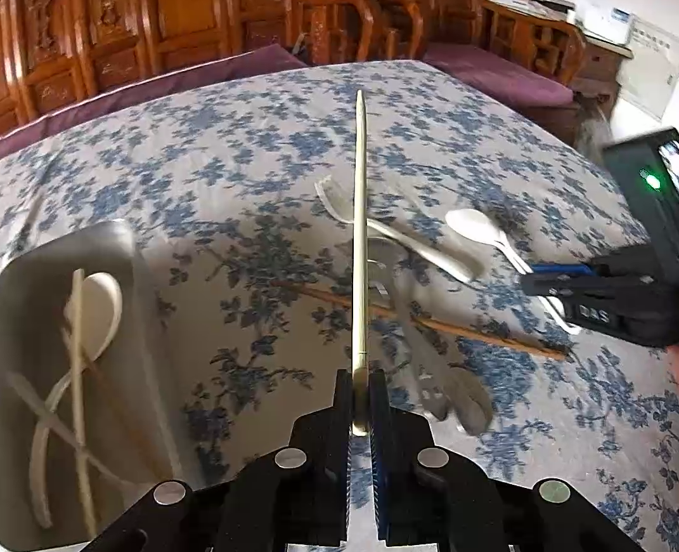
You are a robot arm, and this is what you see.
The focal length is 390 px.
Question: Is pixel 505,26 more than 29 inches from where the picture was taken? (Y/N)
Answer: Y

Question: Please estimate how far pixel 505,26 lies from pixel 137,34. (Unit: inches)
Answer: approximately 51.5 inches

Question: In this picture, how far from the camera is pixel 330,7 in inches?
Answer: approximately 31.8 inches

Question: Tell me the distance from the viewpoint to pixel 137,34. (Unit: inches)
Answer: approximately 35.7 inches

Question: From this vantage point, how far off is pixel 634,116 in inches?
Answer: approximately 50.8 inches

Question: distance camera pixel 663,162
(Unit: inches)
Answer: approximately 5.0 inches

